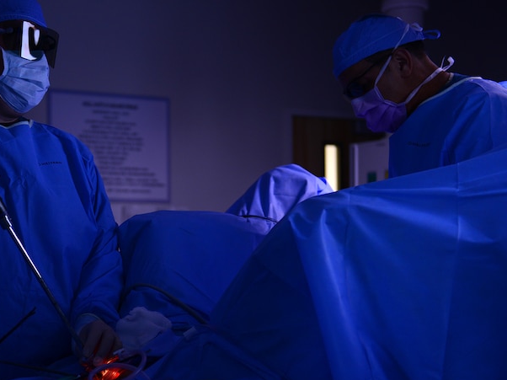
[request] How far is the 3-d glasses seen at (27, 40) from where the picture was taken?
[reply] 2.22 m
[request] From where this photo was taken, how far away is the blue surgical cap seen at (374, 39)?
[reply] 2.49 m
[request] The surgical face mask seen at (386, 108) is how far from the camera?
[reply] 2.54 m
